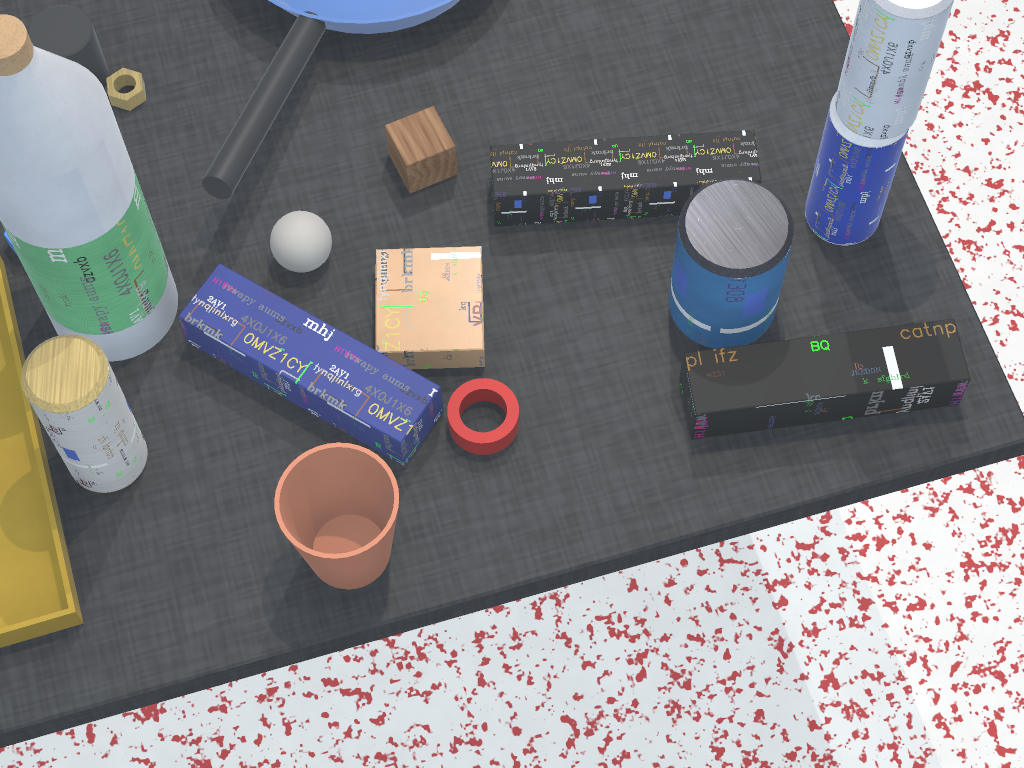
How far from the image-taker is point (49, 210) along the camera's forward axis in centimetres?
110.7

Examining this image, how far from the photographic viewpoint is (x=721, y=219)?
1.202 meters

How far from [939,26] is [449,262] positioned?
371 mm

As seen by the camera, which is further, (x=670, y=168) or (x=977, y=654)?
(x=977, y=654)

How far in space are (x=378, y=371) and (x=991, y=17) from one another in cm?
135.0

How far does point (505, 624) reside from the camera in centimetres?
198.1

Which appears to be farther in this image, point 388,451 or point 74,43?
point 74,43

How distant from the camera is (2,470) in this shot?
1249 mm

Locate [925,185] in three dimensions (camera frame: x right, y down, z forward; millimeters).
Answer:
(488, -234, 2210)

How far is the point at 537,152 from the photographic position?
1.307m

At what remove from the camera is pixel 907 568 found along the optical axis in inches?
78.85

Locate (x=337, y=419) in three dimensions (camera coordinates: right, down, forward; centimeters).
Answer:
(-11.6, 2.4, 124.6)

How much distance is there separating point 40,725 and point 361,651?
803mm

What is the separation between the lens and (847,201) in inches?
49.70

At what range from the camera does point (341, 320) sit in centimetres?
129.8

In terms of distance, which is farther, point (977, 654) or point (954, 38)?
point (954, 38)

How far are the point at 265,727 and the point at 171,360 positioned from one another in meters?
0.749
